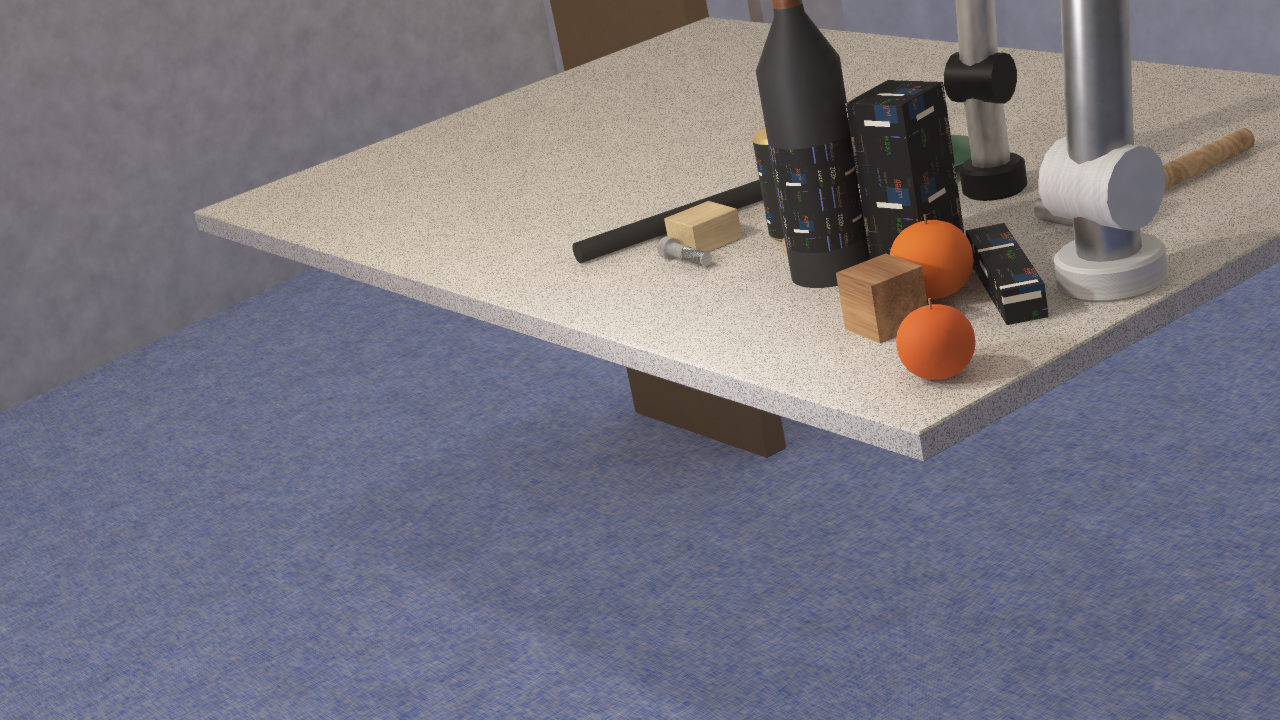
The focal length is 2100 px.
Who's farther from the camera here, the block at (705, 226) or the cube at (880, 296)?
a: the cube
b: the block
b
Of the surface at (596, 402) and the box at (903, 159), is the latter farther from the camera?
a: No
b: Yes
a
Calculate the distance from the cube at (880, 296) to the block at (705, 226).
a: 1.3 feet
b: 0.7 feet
a
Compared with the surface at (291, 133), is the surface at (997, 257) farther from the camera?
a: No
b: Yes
a
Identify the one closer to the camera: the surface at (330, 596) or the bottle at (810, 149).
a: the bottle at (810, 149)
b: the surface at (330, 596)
a
